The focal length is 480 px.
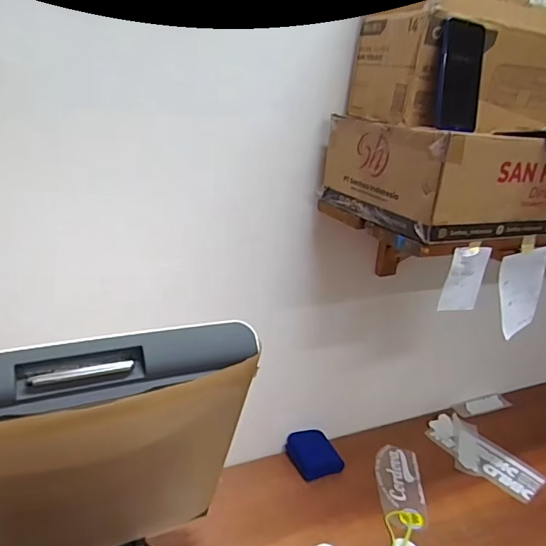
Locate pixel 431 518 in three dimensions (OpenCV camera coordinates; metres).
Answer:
(0.343, 0.532, 1.033)

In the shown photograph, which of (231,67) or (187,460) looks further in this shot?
(231,67)

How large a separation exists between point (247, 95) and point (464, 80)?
1.255 feet

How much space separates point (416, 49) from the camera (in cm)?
69.7

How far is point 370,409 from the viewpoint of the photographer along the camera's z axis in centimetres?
127.8

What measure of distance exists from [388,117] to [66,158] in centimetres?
68.2

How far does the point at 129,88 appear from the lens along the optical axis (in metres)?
0.955

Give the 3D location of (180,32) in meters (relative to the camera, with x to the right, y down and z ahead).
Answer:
(-0.168, -0.439, 0.868)

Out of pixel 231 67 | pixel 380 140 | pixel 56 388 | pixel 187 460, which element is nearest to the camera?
pixel 56 388

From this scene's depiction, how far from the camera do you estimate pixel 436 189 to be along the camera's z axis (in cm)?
65.0

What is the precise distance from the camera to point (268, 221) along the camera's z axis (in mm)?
984

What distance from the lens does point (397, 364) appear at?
1321 millimetres

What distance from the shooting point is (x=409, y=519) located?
1.025m

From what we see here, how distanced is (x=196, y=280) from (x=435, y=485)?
727mm

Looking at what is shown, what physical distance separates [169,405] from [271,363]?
60.8 centimetres

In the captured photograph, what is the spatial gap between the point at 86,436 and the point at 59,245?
0.704 metres

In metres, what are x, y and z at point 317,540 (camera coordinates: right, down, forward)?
(0.090, 0.539, 0.958)

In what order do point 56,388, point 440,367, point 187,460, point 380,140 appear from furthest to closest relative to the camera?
point 440,367, point 380,140, point 187,460, point 56,388

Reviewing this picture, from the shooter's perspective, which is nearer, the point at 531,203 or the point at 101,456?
the point at 101,456

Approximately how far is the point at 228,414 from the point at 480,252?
447 mm

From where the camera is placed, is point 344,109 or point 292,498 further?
point 292,498

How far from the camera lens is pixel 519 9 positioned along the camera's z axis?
723mm

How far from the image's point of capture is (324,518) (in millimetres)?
1002
